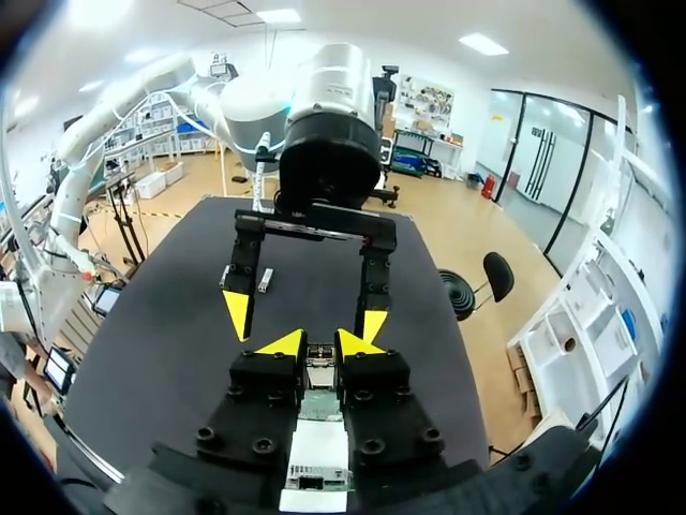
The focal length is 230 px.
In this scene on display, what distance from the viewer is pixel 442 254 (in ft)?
5.940

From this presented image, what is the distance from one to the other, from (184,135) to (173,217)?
2689 mm

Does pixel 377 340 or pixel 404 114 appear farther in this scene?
pixel 404 114

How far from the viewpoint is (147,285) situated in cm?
35.1

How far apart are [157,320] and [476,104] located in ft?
16.597

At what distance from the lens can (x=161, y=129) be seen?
10.671 ft

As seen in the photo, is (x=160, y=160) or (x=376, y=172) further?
(x=160, y=160)

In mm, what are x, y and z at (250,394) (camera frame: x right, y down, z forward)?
(-27, 50, 64)

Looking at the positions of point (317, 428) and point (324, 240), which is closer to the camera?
point (317, 428)

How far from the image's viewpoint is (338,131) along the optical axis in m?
0.122

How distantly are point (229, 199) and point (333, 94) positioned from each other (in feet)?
1.913

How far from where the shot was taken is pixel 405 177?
3312 millimetres

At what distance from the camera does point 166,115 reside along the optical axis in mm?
3117

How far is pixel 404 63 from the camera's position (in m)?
2.693

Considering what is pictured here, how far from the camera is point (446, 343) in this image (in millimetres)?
330

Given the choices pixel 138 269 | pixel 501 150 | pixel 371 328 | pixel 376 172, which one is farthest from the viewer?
pixel 501 150

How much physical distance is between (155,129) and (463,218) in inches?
229.77

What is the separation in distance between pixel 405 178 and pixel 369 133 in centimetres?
351.7

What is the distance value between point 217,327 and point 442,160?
4527 mm

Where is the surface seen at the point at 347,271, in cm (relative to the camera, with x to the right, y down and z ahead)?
(3.9, 4.4, 45.7)

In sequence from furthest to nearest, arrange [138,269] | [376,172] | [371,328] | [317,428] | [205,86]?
[138,269] → [205,86] → [317,428] → [371,328] → [376,172]

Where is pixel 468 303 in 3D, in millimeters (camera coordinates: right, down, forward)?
(683, 258, 929)

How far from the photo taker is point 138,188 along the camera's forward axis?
6.916ft
